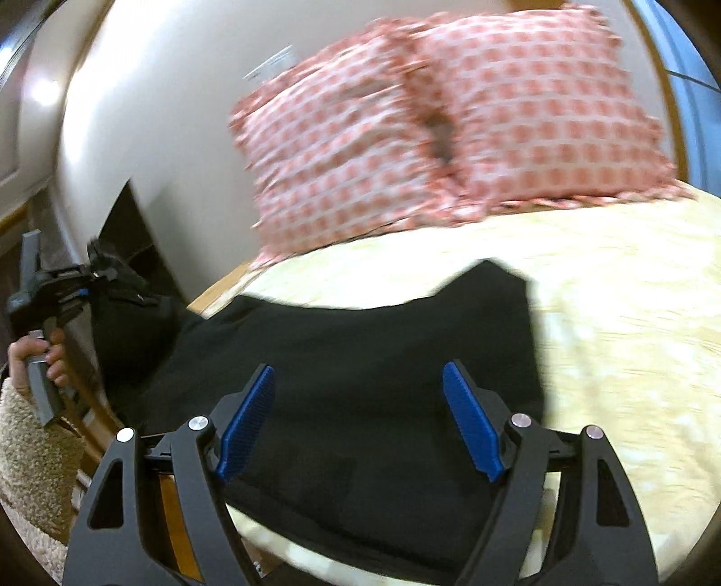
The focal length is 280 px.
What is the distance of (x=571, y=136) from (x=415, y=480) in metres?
0.441

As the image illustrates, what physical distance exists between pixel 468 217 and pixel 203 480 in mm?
420

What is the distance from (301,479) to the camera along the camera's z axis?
0.131 metres

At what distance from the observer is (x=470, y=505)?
90 mm

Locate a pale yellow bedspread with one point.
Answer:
(631, 338)

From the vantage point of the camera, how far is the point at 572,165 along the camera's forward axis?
10.94 inches

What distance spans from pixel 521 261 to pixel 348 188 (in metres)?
0.338

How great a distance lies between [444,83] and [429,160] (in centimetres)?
15.4

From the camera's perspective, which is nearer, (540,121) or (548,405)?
(548,405)

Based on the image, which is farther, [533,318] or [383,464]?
[533,318]

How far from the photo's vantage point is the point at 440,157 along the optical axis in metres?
0.477

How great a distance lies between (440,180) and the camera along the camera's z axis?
0.439 m

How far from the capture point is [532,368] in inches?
5.43

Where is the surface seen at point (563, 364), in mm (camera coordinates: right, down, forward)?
(124, 43, 133)

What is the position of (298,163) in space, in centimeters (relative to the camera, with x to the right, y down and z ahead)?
(-12.3, -26.3, 50.9)

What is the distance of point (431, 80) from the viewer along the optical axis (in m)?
0.387

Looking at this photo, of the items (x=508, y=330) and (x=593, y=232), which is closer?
(x=508, y=330)

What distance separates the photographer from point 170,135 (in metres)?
0.700
